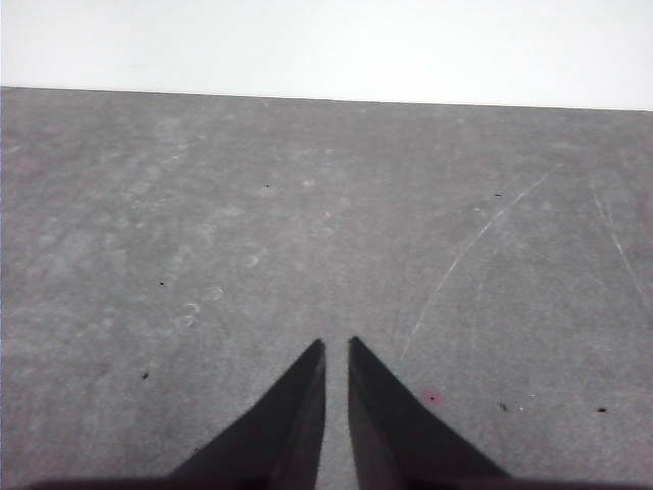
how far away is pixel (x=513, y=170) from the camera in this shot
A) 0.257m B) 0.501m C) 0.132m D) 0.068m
B
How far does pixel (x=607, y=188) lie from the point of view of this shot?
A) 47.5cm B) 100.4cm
A
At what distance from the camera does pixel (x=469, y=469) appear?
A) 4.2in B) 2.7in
B
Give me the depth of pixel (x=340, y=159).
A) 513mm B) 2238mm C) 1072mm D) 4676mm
A
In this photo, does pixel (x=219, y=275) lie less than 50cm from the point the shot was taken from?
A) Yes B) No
A
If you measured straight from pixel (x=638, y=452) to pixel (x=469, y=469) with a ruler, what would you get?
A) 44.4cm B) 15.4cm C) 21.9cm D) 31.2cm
C
